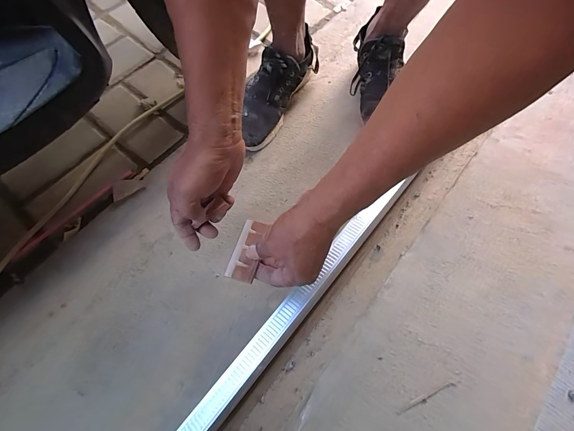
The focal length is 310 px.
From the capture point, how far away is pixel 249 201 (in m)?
0.557

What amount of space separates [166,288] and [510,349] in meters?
0.468

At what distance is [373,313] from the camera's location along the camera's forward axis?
402 mm

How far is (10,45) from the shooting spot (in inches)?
15.20

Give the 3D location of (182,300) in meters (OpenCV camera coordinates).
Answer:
(-0.163, 0.133, 0.477)

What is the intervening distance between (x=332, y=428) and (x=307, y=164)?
1.364ft

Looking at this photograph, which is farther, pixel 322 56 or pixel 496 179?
pixel 322 56

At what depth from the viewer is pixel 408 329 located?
37.6cm

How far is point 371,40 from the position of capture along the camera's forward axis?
57.7cm

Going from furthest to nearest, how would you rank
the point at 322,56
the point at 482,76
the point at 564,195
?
1. the point at 322,56
2. the point at 564,195
3. the point at 482,76

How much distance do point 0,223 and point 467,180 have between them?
0.826 m

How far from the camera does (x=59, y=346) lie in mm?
467

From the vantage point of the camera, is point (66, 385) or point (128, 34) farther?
point (128, 34)

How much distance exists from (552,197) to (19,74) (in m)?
0.714

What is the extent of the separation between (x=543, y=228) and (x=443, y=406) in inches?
10.47

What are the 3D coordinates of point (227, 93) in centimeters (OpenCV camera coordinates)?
(-6.4, -13.2, 33.1)

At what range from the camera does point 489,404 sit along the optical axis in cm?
30.7

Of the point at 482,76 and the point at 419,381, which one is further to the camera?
the point at 419,381

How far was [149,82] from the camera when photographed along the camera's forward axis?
2.257 ft

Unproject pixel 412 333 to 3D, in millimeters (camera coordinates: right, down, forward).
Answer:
(153, 144, 372)

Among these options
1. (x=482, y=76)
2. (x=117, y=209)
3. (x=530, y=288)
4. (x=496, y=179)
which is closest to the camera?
(x=482, y=76)

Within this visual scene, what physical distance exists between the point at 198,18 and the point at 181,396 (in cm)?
43.8

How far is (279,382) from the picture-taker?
43.0cm
